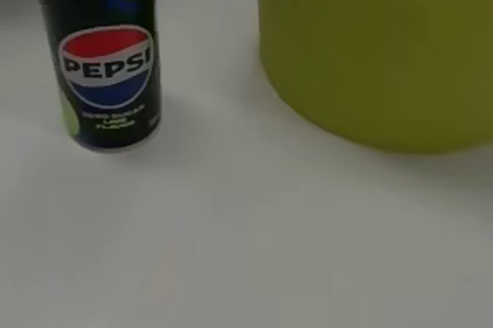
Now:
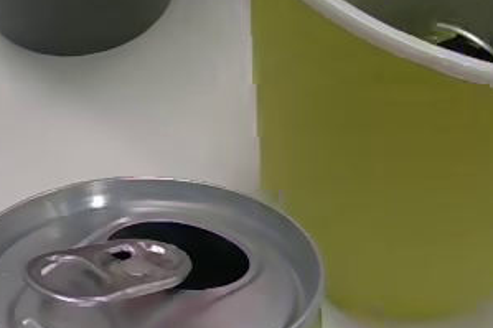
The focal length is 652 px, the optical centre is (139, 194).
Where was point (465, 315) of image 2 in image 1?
out of view
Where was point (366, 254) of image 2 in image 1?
[438, 28]
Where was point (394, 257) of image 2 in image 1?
[472, 17]
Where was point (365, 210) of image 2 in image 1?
out of view
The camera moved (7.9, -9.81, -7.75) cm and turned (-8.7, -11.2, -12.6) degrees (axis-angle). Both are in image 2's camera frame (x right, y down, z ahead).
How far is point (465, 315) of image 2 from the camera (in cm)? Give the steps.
Match in image 1: out of view, so can't triangulate
Estimated depth ≈ 35.6 cm
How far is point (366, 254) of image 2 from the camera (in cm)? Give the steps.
Match in image 1: (438, 28)
Lens distortion: small
With the camera's turn undone = (438, 28) rotated by (8.7, 11.2, 12.6) degrees = (678, -12)
Parallax in x = 678 - 366 = 312 px
Pixels from centre = 678 - 139 = 539 px
Depth = (focal length × move right - pixels from centre × move ahead) / parallax = (652 × 7.9 - 539 × (-7.75)) / 312 = (5150.8 - (-4177.25)) / 312 = 9328.05 / 312 = 29.9 cm
